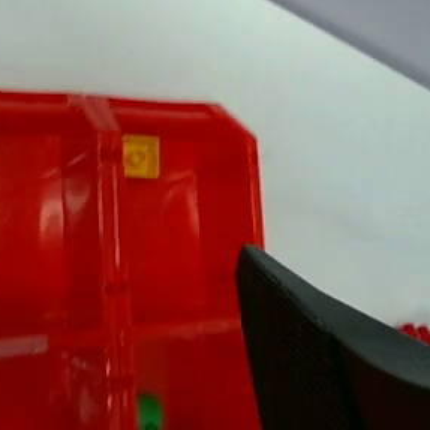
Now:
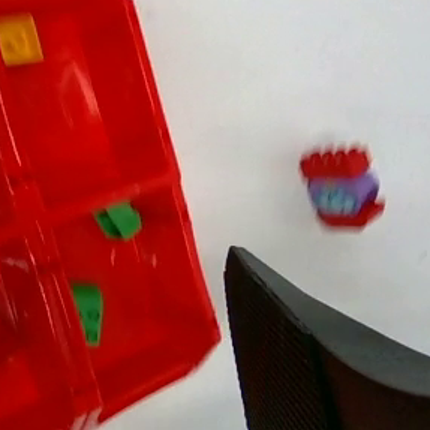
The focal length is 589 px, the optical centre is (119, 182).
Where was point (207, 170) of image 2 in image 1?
hidden
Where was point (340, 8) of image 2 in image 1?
out of view
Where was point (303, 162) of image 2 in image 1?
hidden
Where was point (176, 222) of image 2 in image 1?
hidden
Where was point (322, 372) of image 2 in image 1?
on the gripper
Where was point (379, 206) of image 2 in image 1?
out of view
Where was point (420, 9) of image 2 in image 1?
out of view
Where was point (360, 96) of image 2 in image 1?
out of view
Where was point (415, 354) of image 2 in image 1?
on the gripper
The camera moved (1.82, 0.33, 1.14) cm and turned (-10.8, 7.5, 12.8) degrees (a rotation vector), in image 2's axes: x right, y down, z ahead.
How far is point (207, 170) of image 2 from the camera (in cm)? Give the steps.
Same point in image 1: hidden, so can't triangulate
Depth ~ 55.6 cm
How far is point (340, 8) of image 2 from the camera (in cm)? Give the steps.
Same point in image 1: out of view, so can't triangulate
Depth ~ 64.9 cm
